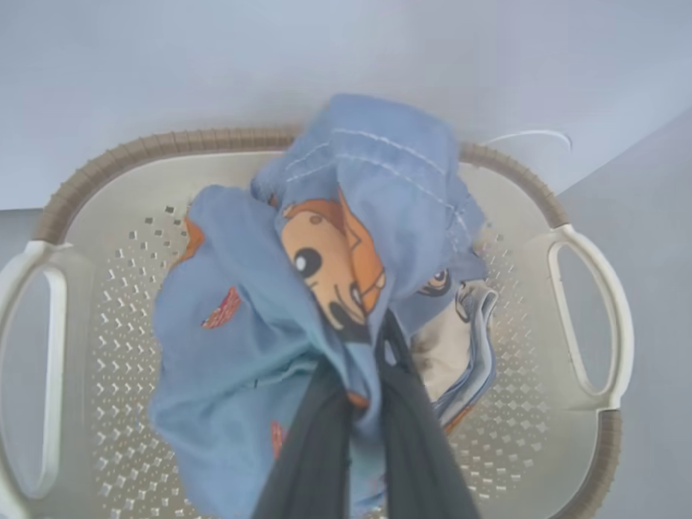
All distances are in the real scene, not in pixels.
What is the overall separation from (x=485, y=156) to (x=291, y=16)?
5.90 inches

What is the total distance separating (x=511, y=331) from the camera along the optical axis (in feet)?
0.95

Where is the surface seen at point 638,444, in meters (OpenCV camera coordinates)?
(0.311, 0.197, 0.348)

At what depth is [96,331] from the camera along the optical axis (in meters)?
0.21

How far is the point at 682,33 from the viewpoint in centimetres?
17.4

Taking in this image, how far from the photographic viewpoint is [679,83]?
208mm

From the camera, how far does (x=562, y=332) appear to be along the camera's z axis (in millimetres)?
244

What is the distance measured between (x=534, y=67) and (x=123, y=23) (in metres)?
0.20

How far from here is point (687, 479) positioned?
0.34 m

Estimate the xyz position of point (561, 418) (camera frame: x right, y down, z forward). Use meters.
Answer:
(0.149, 0.111, 0.235)

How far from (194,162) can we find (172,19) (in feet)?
0.27

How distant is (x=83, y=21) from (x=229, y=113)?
0.07 meters

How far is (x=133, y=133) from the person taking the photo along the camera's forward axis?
216mm

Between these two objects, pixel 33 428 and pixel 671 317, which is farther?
pixel 671 317

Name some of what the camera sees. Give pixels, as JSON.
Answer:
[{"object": "fabric", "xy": [347, 237]}, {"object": "basket", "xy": [146, 143]}]

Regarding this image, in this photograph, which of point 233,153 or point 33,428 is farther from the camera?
point 33,428

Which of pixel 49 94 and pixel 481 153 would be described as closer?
pixel 49 94

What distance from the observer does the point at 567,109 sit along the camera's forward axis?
224mm
